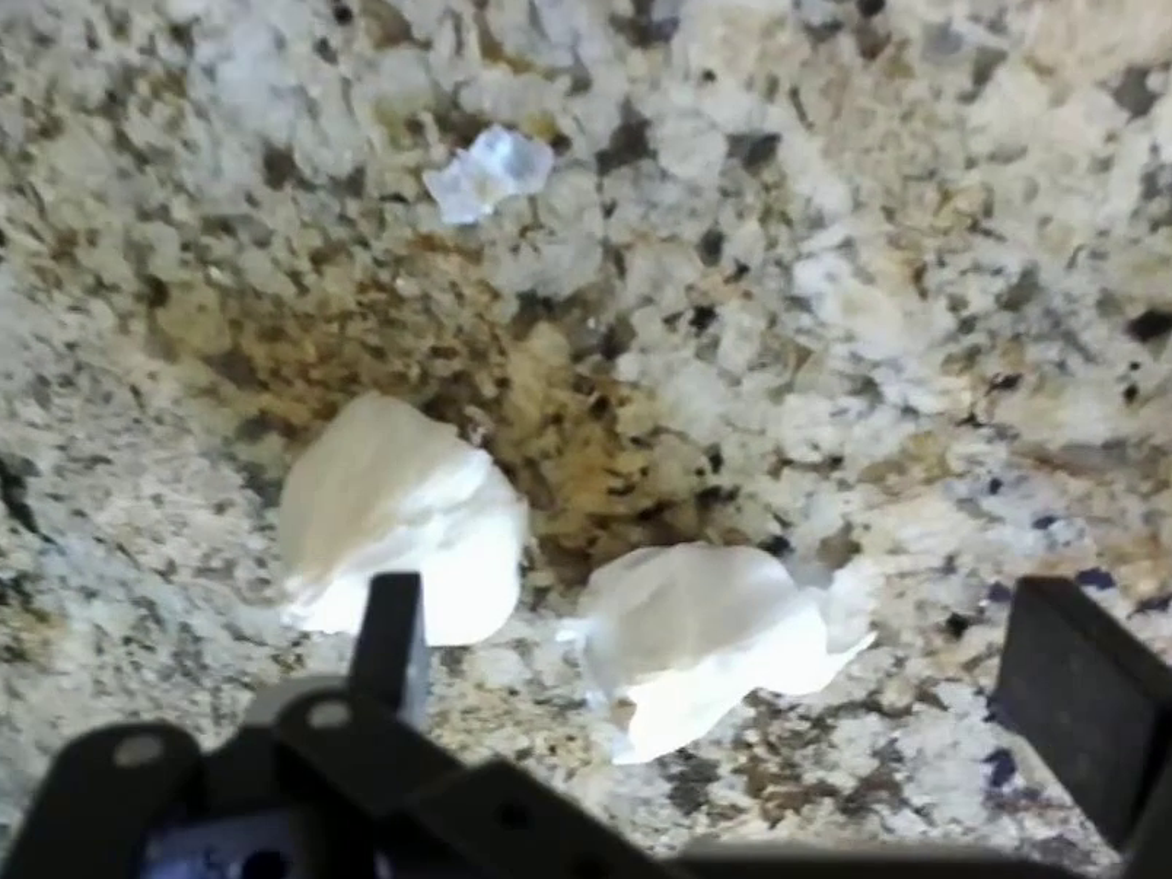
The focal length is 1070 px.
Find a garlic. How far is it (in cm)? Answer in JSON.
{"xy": [696, 642], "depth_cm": 22.6}
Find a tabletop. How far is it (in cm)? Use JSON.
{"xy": [964, 293], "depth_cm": 21.4}
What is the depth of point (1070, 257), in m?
0.206
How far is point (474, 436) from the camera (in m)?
0.255
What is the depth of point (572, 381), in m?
0.243
